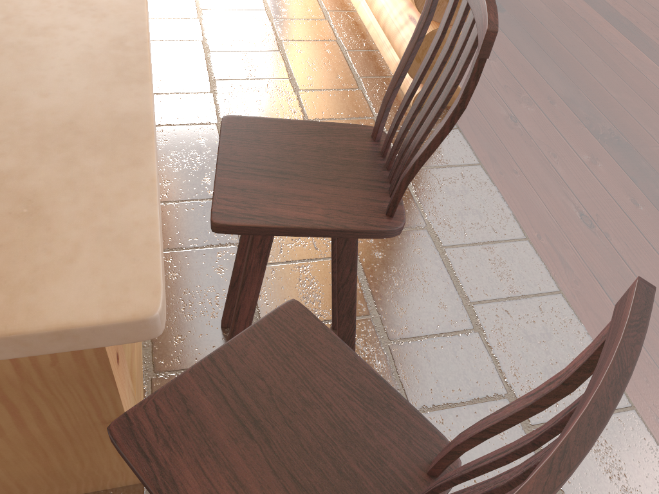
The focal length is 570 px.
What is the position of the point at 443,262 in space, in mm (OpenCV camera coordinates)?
(474, 63, 2368)

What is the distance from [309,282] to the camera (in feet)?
7.24

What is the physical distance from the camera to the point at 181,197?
244 centimetres

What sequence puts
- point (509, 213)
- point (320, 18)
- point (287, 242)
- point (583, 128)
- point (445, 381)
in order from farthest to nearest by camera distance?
point (320, 18) → point (583, 128) → point (509, 213) → point (287, 242) → point (445, 381)

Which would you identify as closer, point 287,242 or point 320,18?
point 287,242

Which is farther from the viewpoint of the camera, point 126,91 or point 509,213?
point 509,213

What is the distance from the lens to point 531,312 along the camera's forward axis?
7.35 ft

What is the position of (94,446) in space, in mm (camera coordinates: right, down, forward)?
(-579, 490, 1405)

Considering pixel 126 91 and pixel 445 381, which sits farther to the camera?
pixel 445 381

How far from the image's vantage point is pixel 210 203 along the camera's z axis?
2435 mm

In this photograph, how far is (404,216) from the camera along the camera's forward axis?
1.26 metres

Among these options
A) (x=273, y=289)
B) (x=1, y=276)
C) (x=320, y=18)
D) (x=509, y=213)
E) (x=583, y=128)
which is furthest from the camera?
(x=320, y=18)

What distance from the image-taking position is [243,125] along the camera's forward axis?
142 cm

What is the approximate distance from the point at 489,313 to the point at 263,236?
121cm

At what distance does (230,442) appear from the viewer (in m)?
0.87

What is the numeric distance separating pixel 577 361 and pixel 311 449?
1.43 feet

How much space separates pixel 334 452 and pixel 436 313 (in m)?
1.36

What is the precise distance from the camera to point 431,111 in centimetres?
116

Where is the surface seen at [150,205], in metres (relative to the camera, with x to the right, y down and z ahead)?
(-0.20, -0.05, 0.63)

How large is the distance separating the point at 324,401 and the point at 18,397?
2.23 ft

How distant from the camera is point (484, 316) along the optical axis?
7.22 ft

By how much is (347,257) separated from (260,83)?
199 cm

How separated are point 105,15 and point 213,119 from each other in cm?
197
